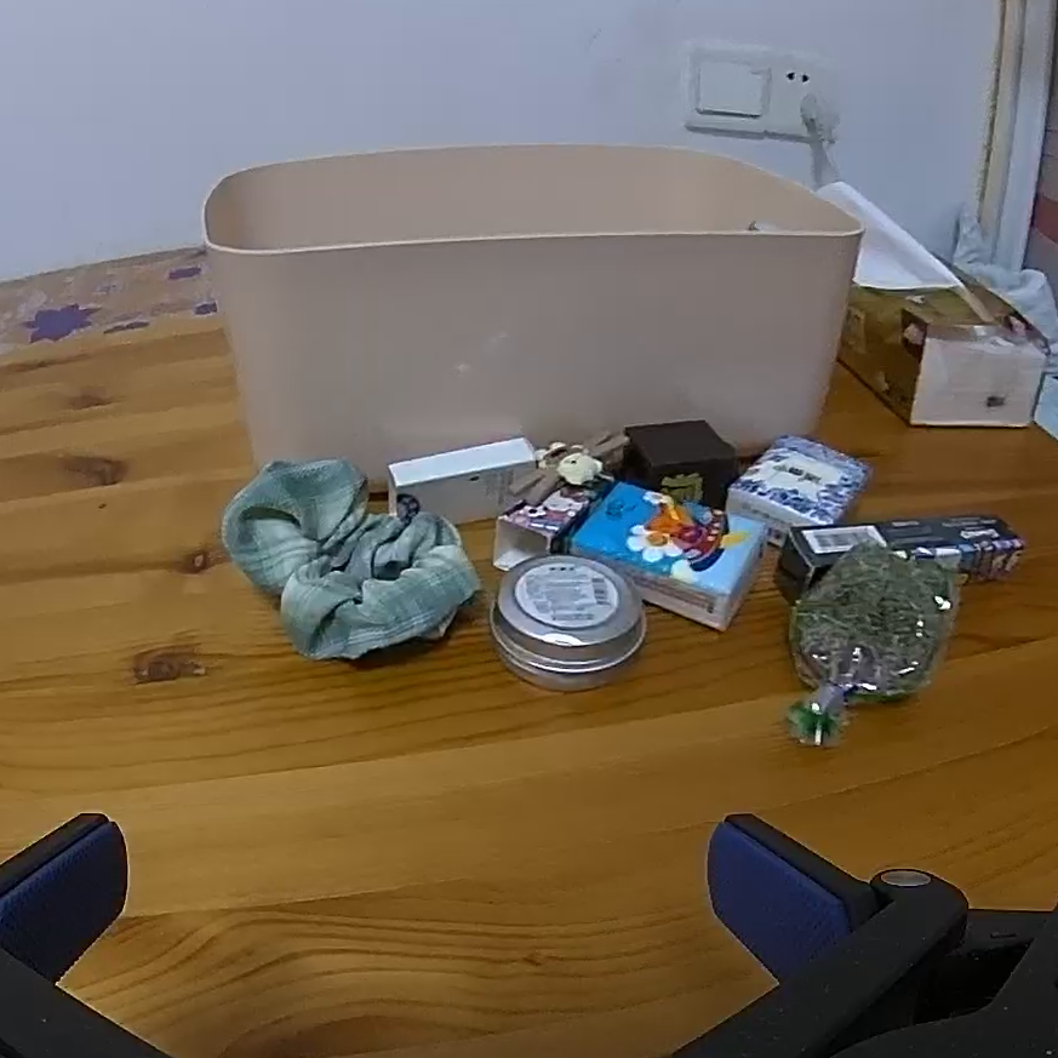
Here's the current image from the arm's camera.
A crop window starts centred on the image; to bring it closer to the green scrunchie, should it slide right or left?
Left.
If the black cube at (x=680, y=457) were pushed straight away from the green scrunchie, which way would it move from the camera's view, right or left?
Right.
